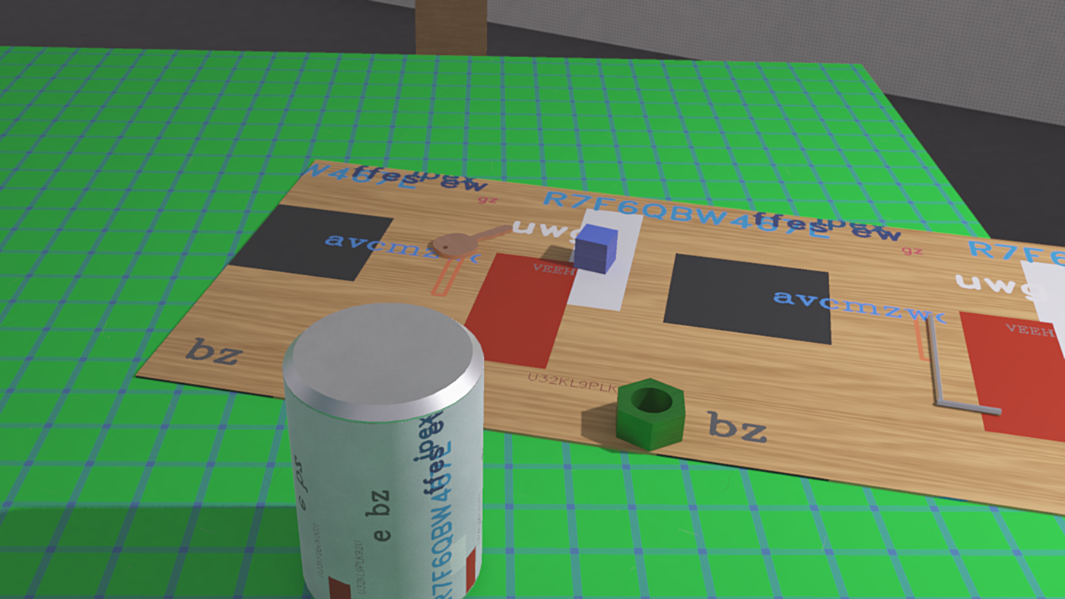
Prompt: Width of the nut at (x=650, y=414) please. Tell me briefly.
Response: Width-wise, the nut at (x=650, y=414) comes in at 3.2cm.

Prompt: Is the key at (x=465, y=242) nearer to the camera than the can at (x=387, y=452), or the other way round? Use a full sentence.
Response: Looking at the can at (x=387, y=452) and the key at (x=465, y=242), what sits nearer the lens is the can.

Prompt: Estimate the camera's range to the block at (x=596, y=248). Use a full sentence.
Response: The range from the camera to the block at (x=596, y=248) is 68.2cm.

